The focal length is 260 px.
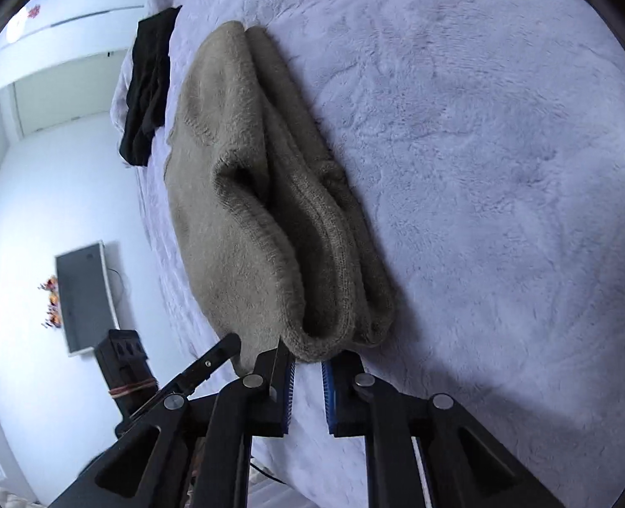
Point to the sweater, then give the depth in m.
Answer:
(245,215), 0.110 m

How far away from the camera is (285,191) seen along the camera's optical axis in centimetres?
11.0

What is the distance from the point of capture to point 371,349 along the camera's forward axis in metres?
0.116

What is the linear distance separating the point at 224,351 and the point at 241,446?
17.0cm

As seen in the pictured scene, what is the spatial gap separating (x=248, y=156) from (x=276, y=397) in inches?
3.76

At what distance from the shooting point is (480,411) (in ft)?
0.238

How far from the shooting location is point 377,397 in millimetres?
68

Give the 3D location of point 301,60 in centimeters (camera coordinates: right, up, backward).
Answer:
(-0.5, 10.4, -11.0)

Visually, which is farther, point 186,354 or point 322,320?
point 186,354

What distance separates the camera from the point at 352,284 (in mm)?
95

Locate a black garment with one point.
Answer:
(149,81)

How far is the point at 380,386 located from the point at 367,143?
90mm

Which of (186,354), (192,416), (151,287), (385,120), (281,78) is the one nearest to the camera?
(192,416)

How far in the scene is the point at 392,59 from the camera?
75mm

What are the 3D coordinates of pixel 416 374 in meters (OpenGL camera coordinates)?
(0.046, -0.052, -0.098)

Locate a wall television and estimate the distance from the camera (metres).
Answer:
[86,299], 1.113 metres

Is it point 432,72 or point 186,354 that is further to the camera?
point 186,354

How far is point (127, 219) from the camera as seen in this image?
148.6 centimetres

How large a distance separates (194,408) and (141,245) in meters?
1.817

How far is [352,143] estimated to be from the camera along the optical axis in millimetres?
102
